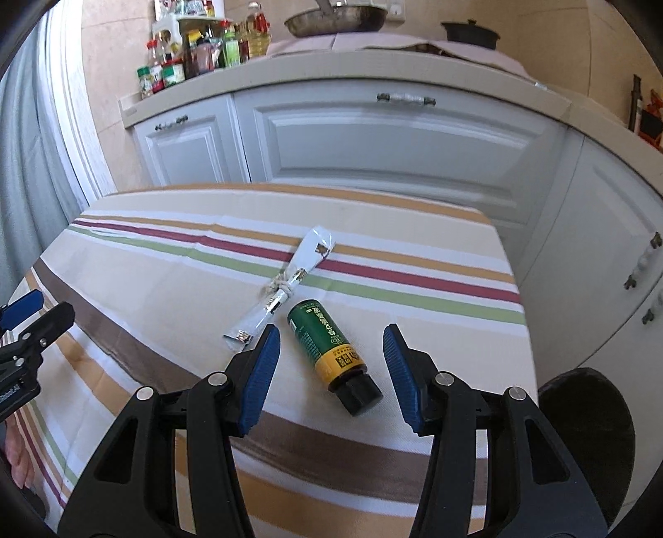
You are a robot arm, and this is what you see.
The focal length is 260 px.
Looking through the camera, the surface at (520,352) is about 13 cm away.
The estimated depth of the surface at (420,288) from the camera is 18 cm.
Of the surface at (296,437) and the surface at (397,128), the camera is farther from the surface at (397,128).
The segment joining the surface at (296,437) and the surface at (297,219) has a length of 19 cm.
Going straight from the surface at (420,288) to the surface at (397,128) covers 44 cm.
The surface at (469,108) appears at a camera distance of 40 cm.
Measured in 3D, the distance from the surface at (520,352) to the surface at (336,284) is 14 cm.
From where the picture was taken, the surface at (336,284) is about 18 cm away.
